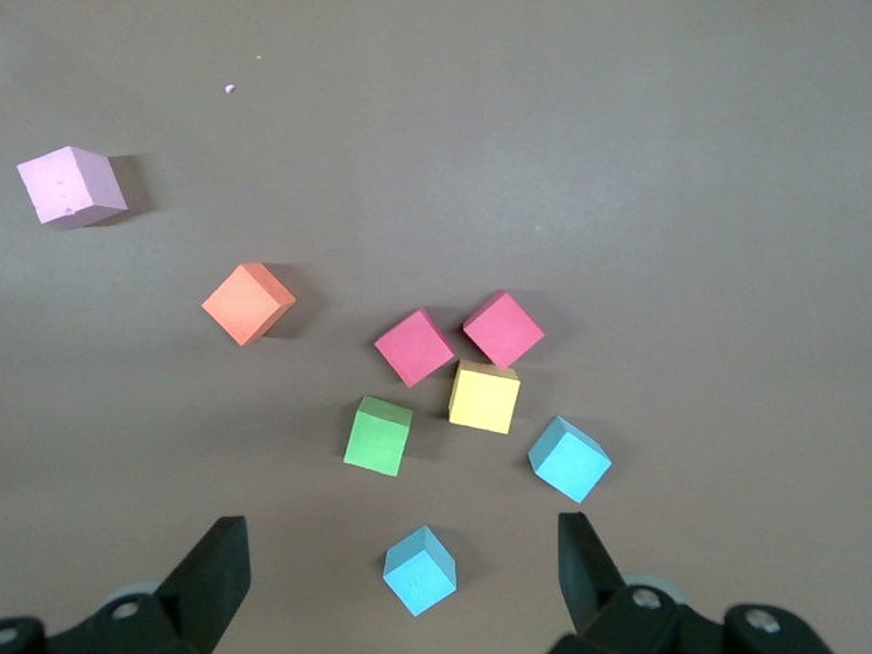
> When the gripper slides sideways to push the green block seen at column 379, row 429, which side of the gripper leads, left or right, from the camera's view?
Left.
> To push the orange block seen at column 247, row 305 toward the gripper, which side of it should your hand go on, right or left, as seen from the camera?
Left.
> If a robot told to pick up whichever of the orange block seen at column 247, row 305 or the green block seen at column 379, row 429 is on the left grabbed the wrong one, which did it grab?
The green block.
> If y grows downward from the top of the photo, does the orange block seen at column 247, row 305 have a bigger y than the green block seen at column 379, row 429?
No.
